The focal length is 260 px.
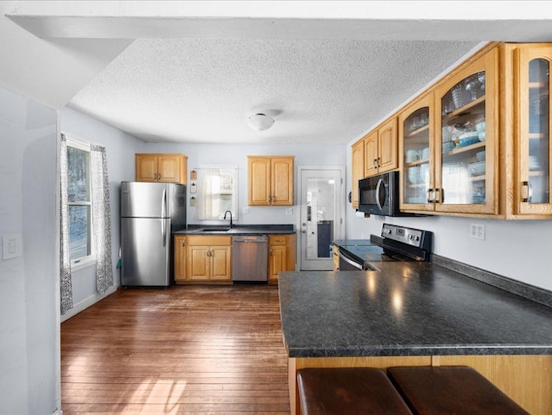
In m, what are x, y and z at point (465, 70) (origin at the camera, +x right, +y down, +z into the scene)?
(1.02, -0.74, 1.41)

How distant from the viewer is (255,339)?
2494 millimetres

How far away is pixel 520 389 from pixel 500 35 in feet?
4.75

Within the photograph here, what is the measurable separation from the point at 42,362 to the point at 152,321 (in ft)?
4.91

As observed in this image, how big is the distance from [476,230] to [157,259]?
3.82 meters

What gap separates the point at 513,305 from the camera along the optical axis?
4.00 ft

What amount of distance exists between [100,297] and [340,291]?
11.5 feet

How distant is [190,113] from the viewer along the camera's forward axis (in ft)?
10.0

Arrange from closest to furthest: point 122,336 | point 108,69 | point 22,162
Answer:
point 22,162 < point 108,69 < point 122,336

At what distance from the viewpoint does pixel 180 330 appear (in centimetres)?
265

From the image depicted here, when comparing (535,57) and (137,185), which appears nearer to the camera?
(535,57)

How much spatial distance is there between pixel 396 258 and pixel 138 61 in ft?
8.71

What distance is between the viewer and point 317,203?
15.5 feet

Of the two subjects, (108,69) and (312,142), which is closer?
(108,69)

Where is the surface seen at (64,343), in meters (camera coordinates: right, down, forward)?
(-1.97, 1.26, 2.43)

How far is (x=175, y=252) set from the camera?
4.10 m

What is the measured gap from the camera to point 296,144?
15.3 feet

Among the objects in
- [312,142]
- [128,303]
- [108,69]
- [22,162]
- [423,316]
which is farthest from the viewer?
[312,142]

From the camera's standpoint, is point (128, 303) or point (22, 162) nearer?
point (22, 162)

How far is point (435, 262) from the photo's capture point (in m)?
2.10

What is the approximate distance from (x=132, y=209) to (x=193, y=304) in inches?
66.4

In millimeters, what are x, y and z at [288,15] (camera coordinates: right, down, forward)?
(46, -696, 947)

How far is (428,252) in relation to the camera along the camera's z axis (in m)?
2.19
